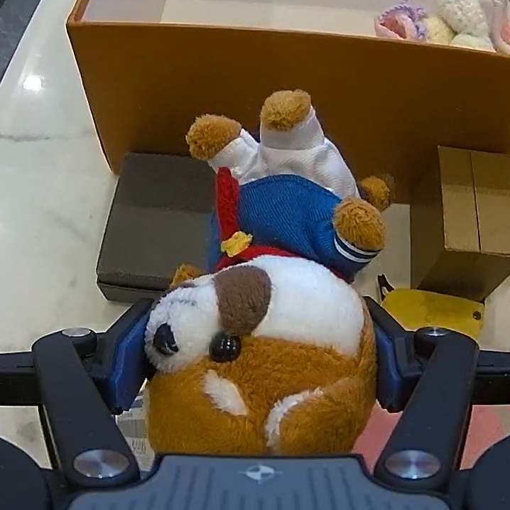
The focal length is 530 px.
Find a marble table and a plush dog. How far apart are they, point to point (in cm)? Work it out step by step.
Marble table: at (28, 163), depth ≈ 31.2 cm
Plush dog: at (263, 347), depth ≈ 10.3 cm
Difference across the image ≈ 15.2 cm
Depth difference = 31.2 − 10.3 = 20.9 cm
Distance = √(difference across the image² + depth difference²) = √(15.2² + 20.9²) = 25.8 cm
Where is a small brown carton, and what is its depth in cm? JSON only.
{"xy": [472, 221], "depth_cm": 22.8}
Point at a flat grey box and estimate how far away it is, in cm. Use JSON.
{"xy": [148, 221], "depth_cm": 25.4}
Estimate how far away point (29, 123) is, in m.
0.329
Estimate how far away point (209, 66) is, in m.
0.223
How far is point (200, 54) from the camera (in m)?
0.218
